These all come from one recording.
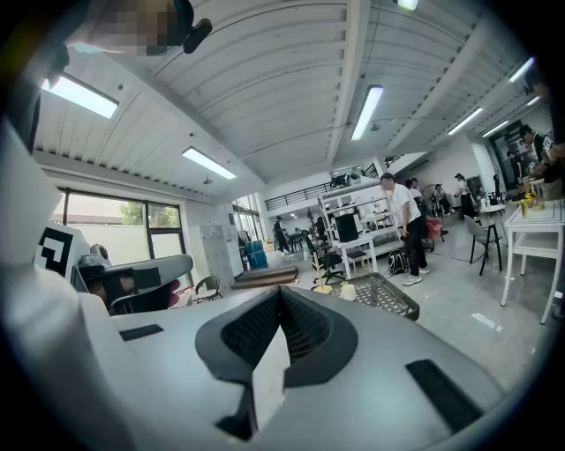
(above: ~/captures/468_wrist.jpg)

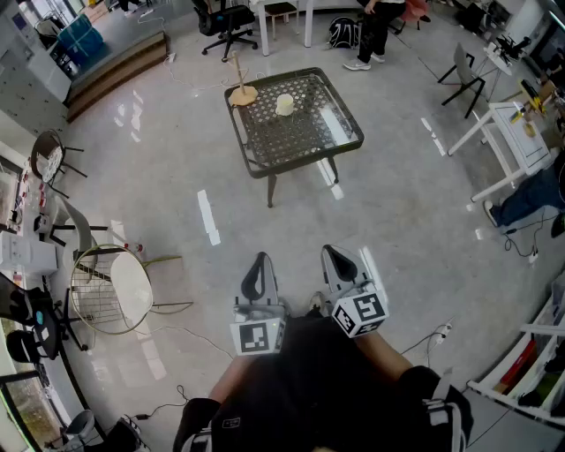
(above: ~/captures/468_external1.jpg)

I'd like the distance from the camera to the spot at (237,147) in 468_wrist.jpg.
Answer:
2.08 m
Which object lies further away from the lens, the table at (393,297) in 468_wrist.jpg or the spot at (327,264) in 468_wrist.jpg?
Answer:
the spot at (327,264) in 468_wrist.jpg
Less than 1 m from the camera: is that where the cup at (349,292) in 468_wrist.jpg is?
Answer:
yes
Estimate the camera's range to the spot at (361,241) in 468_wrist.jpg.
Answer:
1.96 m
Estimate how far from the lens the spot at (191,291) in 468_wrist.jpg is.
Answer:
2.14 m
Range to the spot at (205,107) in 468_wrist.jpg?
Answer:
1.14 m
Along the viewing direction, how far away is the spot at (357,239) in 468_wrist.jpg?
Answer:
2.10 m
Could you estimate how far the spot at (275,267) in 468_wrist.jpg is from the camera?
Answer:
3.74 m
